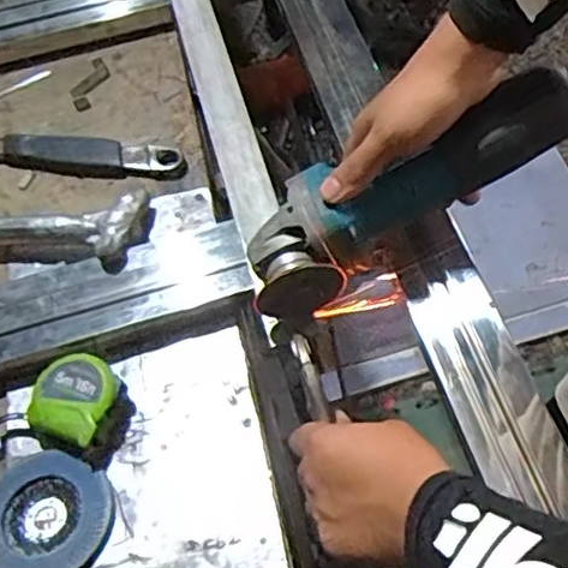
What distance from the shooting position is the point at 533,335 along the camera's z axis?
1425mm

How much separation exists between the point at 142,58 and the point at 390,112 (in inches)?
15.76

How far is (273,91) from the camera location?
5.539 ft

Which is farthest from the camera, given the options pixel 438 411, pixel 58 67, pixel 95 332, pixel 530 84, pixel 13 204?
pixel 438 411

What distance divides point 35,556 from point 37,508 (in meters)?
0.03

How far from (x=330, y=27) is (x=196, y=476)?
0.46m

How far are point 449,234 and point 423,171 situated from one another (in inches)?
2.34

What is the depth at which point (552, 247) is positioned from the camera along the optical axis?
1518 mm

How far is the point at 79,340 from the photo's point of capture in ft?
1.93

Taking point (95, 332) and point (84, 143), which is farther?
point (84, 143)

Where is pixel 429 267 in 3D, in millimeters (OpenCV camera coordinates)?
(113, -13, 565)

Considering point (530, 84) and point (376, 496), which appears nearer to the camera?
point (376, 496)

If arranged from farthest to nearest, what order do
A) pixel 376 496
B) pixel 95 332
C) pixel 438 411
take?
pixel 438 411
pixel 95 332
pixel 376 496

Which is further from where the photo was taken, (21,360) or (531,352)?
(531,352)

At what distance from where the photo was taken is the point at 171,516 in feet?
1.77

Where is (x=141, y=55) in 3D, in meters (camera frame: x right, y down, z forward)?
(-0.156, -0.250, 0.797)

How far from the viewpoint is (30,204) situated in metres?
0.70

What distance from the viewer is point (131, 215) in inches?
24.83

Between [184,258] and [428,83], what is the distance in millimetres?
259

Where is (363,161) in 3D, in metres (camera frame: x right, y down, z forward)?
(0.055, -0.085, 0.503)

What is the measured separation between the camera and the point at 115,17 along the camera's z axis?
78.1 centimetres

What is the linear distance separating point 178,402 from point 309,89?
128.1 cm

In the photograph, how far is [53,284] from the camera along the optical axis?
0.61m
